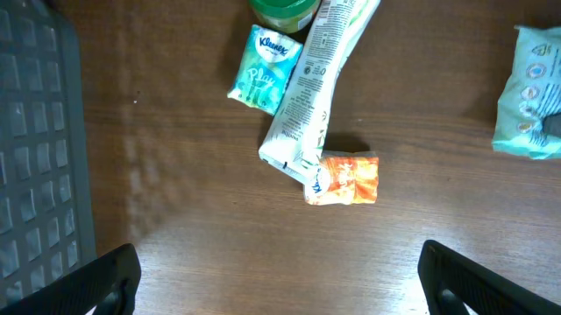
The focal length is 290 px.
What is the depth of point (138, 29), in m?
0.30
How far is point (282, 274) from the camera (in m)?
0.34
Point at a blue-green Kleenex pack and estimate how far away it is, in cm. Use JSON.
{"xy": [524, 136], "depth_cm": 25.0}
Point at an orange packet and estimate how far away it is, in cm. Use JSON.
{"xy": [344, 185], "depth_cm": 29.3}
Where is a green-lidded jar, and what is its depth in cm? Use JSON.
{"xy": [287, 14], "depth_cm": 22.4}
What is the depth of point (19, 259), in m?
0.23
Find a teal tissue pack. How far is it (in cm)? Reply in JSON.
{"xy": [272, 53], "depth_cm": 26.7}
